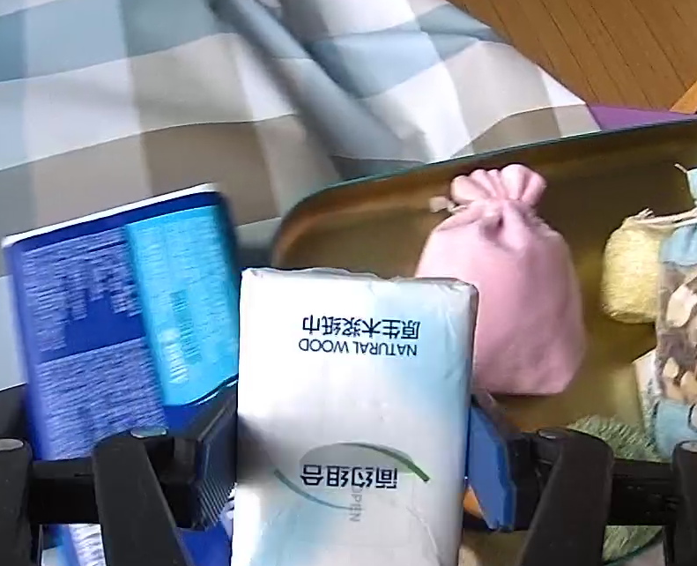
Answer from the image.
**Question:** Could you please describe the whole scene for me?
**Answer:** A gripper with dark jaws is around a white pack with Chinese and English lettering that appears upside down. Behind it, a gold-coloured tray holds a pink drawstring pouch and other small items, and a blue printed package is to the left. A checked cloth in blue, white and brown lies in the background, with a wooden surface beyond it.

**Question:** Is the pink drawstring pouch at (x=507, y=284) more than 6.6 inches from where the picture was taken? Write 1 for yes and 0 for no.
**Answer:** 1

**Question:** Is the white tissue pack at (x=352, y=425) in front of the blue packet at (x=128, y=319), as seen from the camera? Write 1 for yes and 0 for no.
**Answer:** 1

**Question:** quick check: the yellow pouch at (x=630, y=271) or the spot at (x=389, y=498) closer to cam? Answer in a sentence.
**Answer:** When the yellow pouch at (x=630, y=271) and the spot at (x=389, y=498) are compared by distance to the camera, the closer is the spot at (x=389, y=498).

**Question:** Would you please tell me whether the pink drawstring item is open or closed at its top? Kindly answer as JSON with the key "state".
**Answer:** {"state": "closed"}

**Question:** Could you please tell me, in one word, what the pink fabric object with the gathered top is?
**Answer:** Pouch

